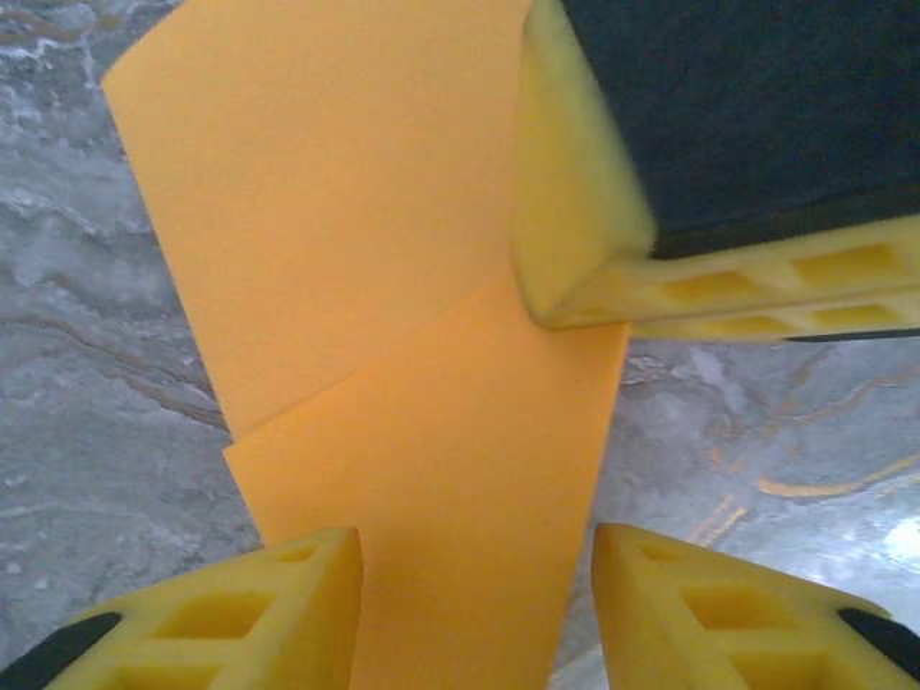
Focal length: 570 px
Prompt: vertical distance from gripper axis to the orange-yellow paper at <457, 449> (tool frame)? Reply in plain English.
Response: In the wrist camera image, the vertical offset of the orange-yellow paper at <457, 449> from the gripper's pointing line is 1.4 centimeters up.

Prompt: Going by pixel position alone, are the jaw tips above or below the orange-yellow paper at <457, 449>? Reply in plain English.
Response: The jaw tips appear below the orange-yellow paper at <457, 449> in the image.

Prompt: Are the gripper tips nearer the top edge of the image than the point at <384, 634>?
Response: Yes.

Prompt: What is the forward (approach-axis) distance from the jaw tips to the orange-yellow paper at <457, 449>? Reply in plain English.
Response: Along the gripper's pointing direction, the orange-yellow paper at <457, 449> lies ahead of the fingertips by 1.1 centimeters.

